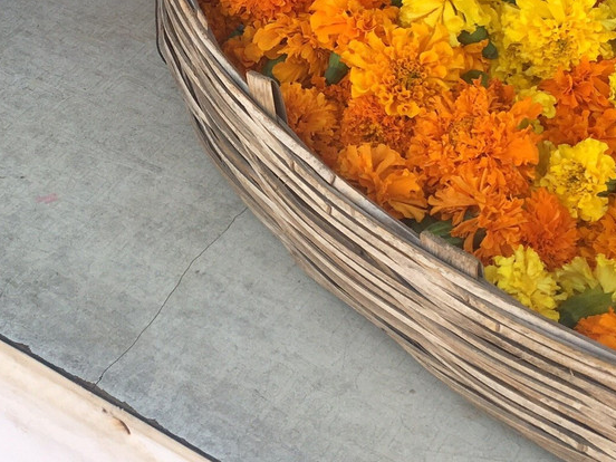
How far from the camera would you say the orange marigold flower @ (406, 69) is? Round it.
=> 33 in
How far from the camera would you say the spot at (74, 45) is? Round it.
=> 41 in
How far from the camera would you say the spot at (105, 151) is? Round it.
=> 38 in
How far from the camera would you say the spot at (523, 42) is? Round it.
=> 34 in
How far from the camera would you say the spot at (562, 180) is? Round it.
=> 32 in
